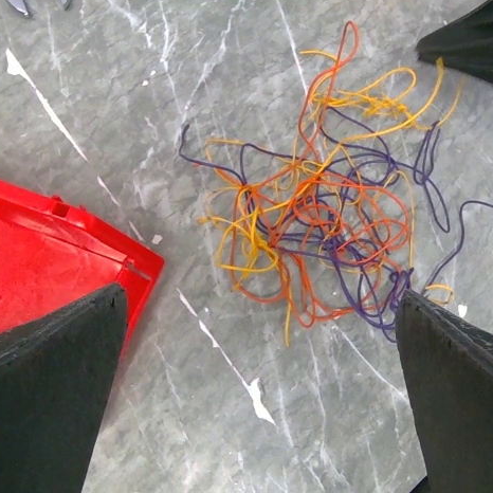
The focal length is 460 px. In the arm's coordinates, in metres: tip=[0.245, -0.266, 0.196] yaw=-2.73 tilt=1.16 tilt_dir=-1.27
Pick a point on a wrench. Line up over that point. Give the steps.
Wrench: at (21, 6)
Spot straight below the gripper: (211, 332)
Offset right in the image: about -0.152 m
Offset up in the image: about 0.230 m
Image right, in the arm's axes = (cos(yaw), sin(yaw)) = (cos(-2.73), sin(-2.73)) = (-0.916, -0.400)
Image up, in the arm's axes = (-sin(yaw), cos(yaw)) = (0.400, -0.916)
Move = offset right * image right + offset up * image up = -0.152 * (-0.916, -0.400) + 0.230 * (0.400, -0.916) = (0.231, -0.150) m
Target = tip + move = (0.245, -0.266) + (0.231, -0.150) = (0.476, -0.416) m
Length of the move = sqrt(0.231^2 + (-0.150)^2) = 0.275 m
Lined up before moving (within 0.02 m)? 0.275 >= 0.02, so no
